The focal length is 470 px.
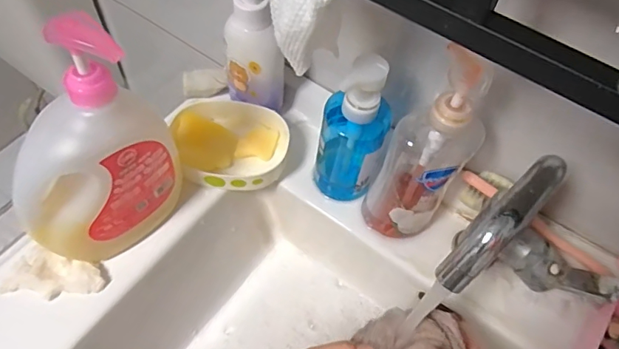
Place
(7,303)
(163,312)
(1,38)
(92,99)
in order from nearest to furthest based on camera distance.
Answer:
(92,99), (7,303), (163,312), (1,38)

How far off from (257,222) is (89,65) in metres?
0.306

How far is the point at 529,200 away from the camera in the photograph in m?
0.332

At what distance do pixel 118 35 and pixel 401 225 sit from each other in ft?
2.282

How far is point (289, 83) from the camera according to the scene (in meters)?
0.591

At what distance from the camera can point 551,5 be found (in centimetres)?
36.3

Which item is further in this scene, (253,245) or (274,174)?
(253,245)

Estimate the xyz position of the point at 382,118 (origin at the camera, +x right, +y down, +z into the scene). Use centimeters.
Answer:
(7.4, -5.7, 47.5)

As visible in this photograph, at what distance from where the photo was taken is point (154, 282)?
1.647 feet

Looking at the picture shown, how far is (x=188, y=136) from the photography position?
559 mm

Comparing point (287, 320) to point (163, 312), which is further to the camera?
point (287, 320)

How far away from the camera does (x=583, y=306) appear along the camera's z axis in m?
0.501

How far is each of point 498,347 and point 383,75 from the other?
308 millimetres

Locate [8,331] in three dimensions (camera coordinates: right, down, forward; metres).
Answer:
(-0.290, 0.151, 0.455)

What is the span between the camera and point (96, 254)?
470 mm

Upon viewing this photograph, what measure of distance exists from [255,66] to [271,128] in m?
0.088

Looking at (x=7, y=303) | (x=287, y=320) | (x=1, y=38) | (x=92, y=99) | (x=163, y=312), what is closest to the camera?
(x=92, y=99)

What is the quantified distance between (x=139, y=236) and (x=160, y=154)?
11.0 cm

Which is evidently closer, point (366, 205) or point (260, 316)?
point (366, 205)

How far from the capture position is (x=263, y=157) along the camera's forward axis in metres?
0.561

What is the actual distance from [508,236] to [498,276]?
0.208 meters

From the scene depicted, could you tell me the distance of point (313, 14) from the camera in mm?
306

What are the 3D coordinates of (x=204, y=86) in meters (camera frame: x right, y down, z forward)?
(-0.134, -0.111, 0.593)
